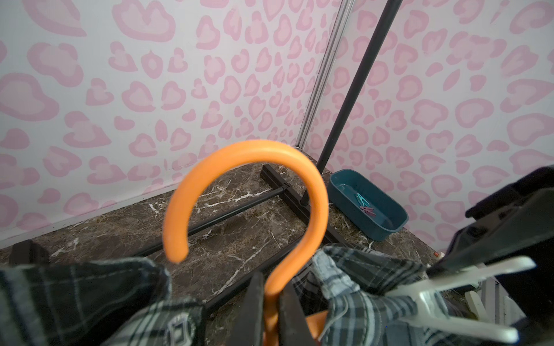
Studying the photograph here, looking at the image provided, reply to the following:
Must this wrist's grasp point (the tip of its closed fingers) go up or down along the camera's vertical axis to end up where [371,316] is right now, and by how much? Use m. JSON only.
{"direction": "down", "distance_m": 0.020}

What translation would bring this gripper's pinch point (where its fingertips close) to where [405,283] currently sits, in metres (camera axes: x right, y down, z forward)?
(0.084, 0.015, 0.025)

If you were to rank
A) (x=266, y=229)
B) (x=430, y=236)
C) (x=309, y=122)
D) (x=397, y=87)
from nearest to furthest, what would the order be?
(x=266, y=229) < (x=397, y=87) < (x=430, y=236) < (x=309, y=122)

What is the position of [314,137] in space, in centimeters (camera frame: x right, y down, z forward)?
(20.4, -15.3, 90.3)

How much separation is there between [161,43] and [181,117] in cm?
15.5

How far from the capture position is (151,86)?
1.375 feet

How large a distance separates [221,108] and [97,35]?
28.3cm

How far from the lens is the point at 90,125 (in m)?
0.384

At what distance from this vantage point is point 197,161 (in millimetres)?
606

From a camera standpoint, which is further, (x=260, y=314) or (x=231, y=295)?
(x=231, y=295)

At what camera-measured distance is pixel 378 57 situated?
0.635 m

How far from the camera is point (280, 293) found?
79 mm

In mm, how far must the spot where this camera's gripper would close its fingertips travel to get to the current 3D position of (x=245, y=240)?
408

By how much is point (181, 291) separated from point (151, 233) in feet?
0.492

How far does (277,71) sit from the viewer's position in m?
0.629

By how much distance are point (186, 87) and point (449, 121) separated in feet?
2.367

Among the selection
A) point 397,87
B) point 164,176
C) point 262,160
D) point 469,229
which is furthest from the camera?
point 397,87

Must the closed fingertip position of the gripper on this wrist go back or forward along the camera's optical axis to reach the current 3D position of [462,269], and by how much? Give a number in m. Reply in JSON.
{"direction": "forward", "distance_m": 0.020}

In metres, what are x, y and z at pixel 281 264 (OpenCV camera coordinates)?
(0.005, 0.036, 0.081)

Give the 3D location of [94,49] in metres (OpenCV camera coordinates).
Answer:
(-0.304, -0.200, 0.334)

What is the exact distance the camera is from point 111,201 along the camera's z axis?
1.607 ft

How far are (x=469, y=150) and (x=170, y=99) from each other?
0.803 meters

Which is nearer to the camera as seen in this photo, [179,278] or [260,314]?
[260,314]

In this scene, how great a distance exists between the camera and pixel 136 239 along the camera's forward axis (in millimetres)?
426

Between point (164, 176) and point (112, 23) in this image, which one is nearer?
point (112, 23)

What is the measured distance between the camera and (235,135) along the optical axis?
653 mm

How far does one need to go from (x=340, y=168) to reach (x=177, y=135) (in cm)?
65.5
